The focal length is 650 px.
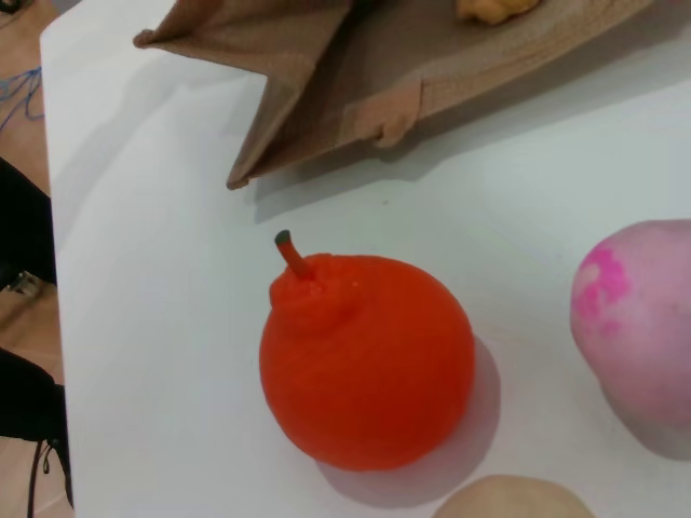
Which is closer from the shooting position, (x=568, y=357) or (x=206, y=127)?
(x=568, y=357)

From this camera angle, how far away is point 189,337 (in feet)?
1.128

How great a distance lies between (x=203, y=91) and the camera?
45.8cm

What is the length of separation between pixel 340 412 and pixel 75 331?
0.233m

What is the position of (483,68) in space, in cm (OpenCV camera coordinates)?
(6.4, -9.4, 32.1)

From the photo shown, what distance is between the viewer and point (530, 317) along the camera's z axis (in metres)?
0.261

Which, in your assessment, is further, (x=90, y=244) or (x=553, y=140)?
(x=90, y=244)

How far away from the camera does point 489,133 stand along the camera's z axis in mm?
317

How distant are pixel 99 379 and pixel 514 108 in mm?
259

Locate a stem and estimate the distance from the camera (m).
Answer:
[293, 257], 0.215 m

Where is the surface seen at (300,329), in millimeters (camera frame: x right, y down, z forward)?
(-17, 23, 217)

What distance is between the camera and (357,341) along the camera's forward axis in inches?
8.48

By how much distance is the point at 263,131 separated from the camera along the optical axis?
34.5 cm

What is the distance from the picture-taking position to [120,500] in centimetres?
31.0

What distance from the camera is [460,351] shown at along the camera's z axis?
0.758ft

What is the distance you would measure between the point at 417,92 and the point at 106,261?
0.716 feet

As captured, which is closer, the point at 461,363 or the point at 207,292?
the point at 461,363

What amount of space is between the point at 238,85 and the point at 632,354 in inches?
12.90
